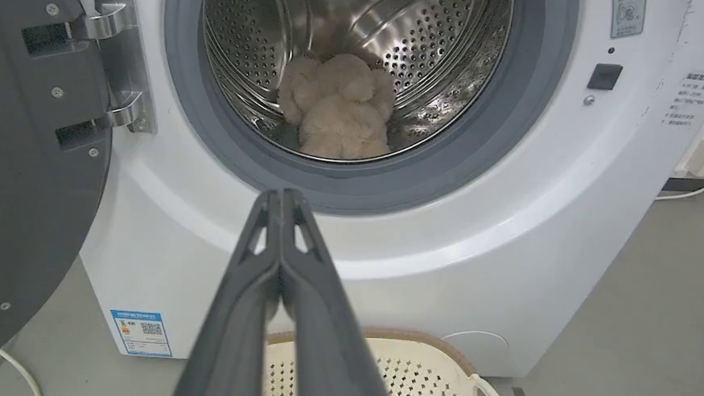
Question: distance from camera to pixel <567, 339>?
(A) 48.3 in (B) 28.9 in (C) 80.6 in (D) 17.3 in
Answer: (B)

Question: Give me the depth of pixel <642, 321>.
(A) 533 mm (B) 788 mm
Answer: (B)

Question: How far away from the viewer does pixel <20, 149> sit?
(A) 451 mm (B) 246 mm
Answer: (B)

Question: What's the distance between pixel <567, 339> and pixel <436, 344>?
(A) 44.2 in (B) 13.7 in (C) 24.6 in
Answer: (B)

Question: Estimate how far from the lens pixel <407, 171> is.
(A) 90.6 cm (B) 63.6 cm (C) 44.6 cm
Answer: (C)

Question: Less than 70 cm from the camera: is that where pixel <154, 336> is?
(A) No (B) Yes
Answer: (B)

